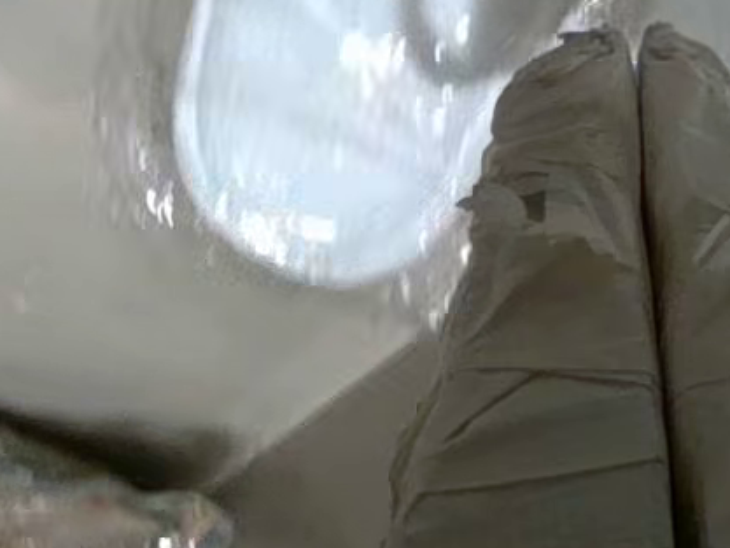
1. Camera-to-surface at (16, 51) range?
0.361 meters.
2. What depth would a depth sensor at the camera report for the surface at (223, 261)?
0.419 meters.
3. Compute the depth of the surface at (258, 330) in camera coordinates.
0.445 meters.
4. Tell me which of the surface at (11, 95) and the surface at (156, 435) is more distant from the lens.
The surface at (156, 435).
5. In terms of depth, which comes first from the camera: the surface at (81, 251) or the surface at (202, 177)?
The surface at (202, 177).
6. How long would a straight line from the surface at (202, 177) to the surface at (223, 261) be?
0.092 meters.
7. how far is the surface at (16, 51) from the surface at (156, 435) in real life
0.193 meters.
